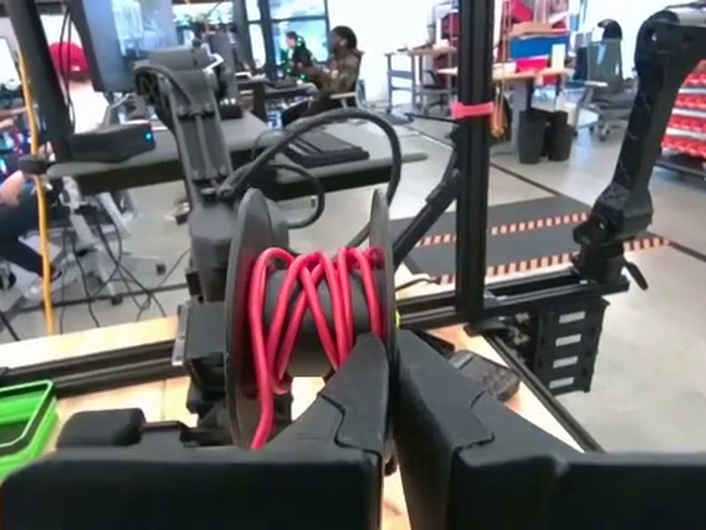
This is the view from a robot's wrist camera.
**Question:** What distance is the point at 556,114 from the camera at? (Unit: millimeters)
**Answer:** 4415

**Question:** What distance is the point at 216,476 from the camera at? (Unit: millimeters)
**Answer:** 34

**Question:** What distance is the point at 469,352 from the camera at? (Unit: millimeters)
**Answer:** 647

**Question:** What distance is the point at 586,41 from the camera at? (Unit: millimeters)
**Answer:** 4957

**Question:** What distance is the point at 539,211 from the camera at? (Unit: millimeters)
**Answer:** 3376

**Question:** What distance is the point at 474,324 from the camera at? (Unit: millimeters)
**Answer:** 730

